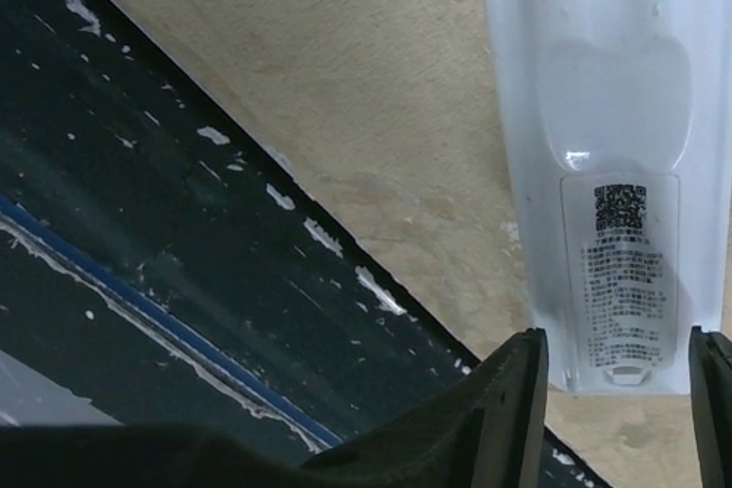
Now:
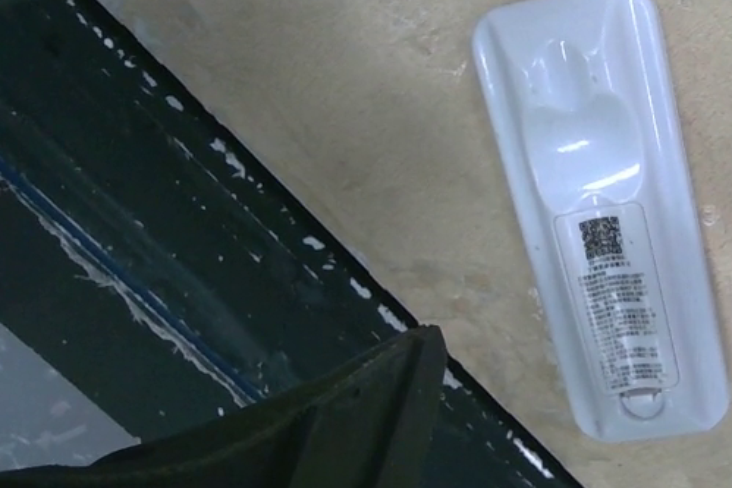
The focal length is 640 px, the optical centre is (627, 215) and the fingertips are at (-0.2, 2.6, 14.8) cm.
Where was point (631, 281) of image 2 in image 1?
[645, 260]
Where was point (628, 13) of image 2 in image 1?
out of view
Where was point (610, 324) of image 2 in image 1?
[609, 301]
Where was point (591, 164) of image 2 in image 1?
[624, 119]
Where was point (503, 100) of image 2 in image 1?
[514, 11]
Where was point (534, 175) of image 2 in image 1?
[543, 119]
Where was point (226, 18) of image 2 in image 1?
out of view
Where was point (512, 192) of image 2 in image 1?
[505, 129]
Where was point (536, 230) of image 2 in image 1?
[531, 180]
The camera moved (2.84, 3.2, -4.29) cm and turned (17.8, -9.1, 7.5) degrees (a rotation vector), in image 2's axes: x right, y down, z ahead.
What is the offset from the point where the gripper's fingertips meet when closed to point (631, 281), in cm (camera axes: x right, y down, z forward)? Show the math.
In image 1: (645, 260)
Lens distortion: small
Without the rotation = (645, 260) rotated by (-17.8, 9.1, -7.5) degrees = (774, 464)
Parallax in y = 464 - 281 = 183 px
Pixels from centre = 464 - 215 = 249 px
Depth = (focal length * move down - pixels from centre * move ahead) / parallax = (640 * 3.2 - 249 * (-4.29)) / 183 = (2048 - (-1068.21)) / 183 = 3116.21 / 183 = 17.0 cm
Right of the camera = (x - centre x) * depth / focal length = (631 - 627) * 17.0 / 640 = 0.1 cm
Down from the camera = (y - centre y) * depth / focal length = (281 - 215) * 17.0 / 640 = 1.8 cm
Offset = (right, down, depth) - fingertips = (0.1, 1.8, 17.0) - (-0.2, 2.6, 14.8) = (0.3, -0.8, 2.2) cm
Between the fingers? no
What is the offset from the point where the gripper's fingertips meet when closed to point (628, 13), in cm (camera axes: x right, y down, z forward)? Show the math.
In image 1: out of view, so can't triangulate
Depth by eye ≈ 15.7 cm
Right of the camera = (x - centre x) * depth / focal length = (628 - 627) * 15.7 / 640 = 0.0 cm
Down from the camera = (y - centre y) * depth / focal length = (13 - 215) * 15.7 / 640 = -5.0 cm
Offset = (right, down, depth) - fingertips = (0.0, -5.0, 15.7) - (-0.2, 2.6, 14.8) = (0.2, -7.6, 0.9) cm
Between the fingers? no
